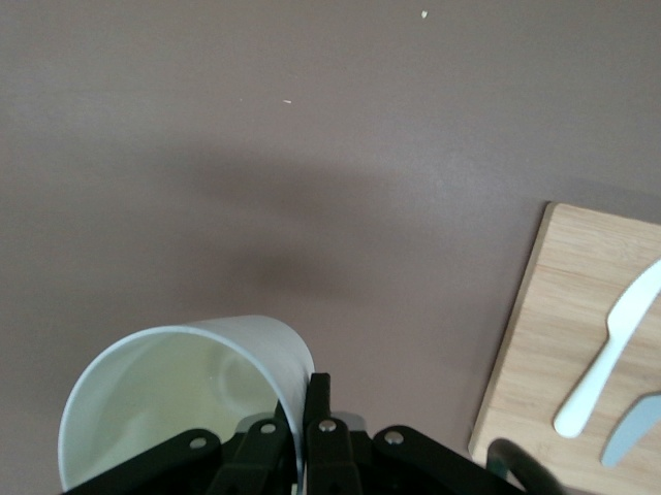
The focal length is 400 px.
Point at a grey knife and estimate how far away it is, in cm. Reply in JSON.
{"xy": [632, 432], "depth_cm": 33.7}
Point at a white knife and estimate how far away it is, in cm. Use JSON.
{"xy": [610, 350], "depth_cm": 32.5}
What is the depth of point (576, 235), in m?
0.315
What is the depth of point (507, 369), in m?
0.339
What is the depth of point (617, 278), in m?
0.318
